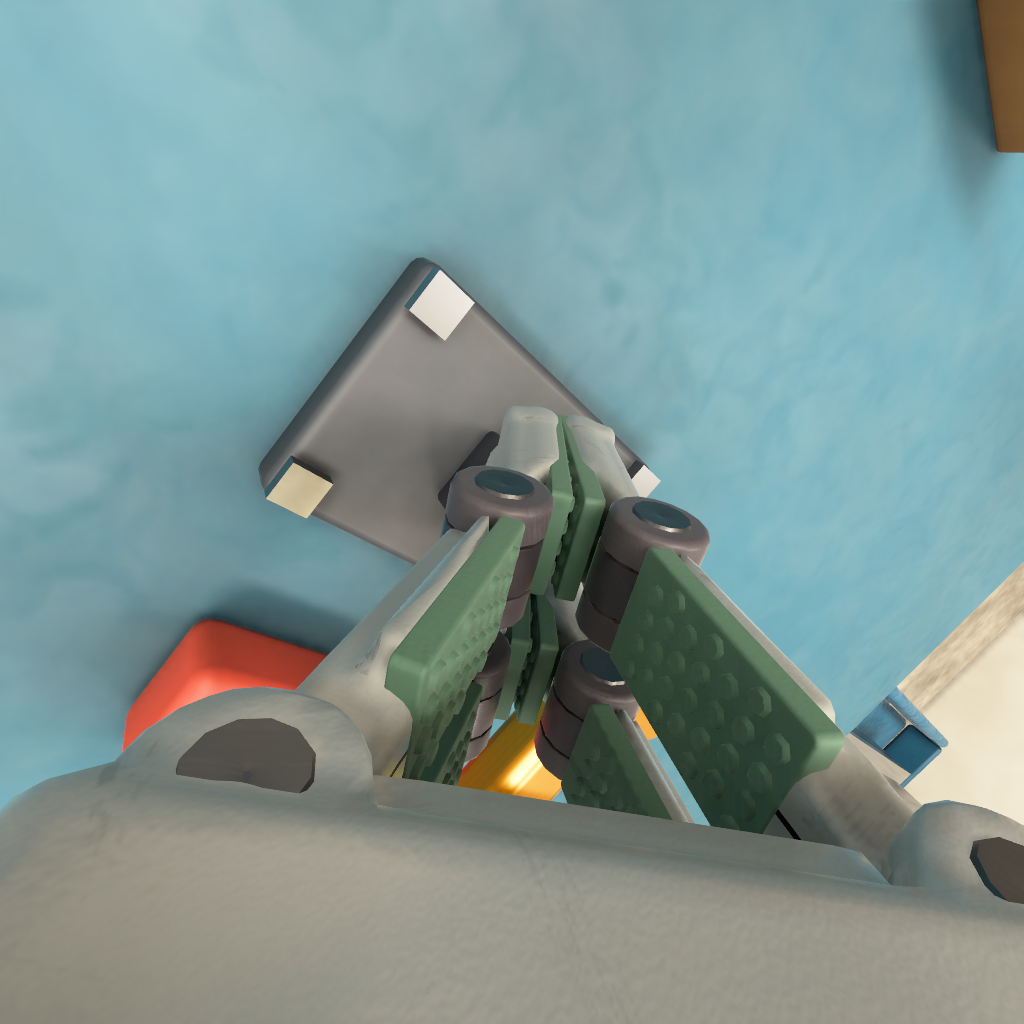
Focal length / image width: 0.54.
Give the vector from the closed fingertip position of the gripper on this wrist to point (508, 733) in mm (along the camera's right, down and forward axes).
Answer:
(-7, 56, 33)

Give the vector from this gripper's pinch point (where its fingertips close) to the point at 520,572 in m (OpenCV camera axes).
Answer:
(-0.004, 0.003, -0.043)

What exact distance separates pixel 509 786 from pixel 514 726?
0.015m

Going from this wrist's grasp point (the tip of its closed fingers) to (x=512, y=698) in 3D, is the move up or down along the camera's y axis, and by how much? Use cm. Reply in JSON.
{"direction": "down", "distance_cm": 2.9}

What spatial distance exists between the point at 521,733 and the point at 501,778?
0.013m

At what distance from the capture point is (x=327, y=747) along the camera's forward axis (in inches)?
1.56

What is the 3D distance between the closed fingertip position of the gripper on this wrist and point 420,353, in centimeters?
10.2

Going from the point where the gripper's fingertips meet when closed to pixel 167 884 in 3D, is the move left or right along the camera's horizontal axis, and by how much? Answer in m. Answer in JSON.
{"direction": "left", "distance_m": 0.023}

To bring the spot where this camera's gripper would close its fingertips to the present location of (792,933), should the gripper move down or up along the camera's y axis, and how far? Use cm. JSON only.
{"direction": "down", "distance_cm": 1.8}

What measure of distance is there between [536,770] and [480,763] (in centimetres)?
1.7

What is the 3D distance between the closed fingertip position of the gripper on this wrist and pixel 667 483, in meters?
0.200

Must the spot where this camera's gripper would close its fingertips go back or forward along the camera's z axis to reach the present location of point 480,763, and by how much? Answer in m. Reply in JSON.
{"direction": "forward", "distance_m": 0.035}

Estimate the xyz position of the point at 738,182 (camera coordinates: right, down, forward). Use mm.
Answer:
(94, -137, 239)

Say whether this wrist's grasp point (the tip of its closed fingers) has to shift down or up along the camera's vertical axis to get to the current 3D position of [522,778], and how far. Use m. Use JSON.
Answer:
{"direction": "down", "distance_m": 0.066}

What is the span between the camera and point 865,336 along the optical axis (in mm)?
321

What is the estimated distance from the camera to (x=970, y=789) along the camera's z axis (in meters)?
3.271

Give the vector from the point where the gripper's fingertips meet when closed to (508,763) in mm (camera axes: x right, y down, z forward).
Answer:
(-7, 63, 29)

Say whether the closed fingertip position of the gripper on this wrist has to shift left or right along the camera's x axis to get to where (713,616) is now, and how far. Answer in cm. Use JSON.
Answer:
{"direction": "right", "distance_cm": 1.8}

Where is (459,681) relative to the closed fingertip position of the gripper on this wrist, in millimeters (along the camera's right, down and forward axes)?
(-11, 12, -65)

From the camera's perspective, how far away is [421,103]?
0.179 meters
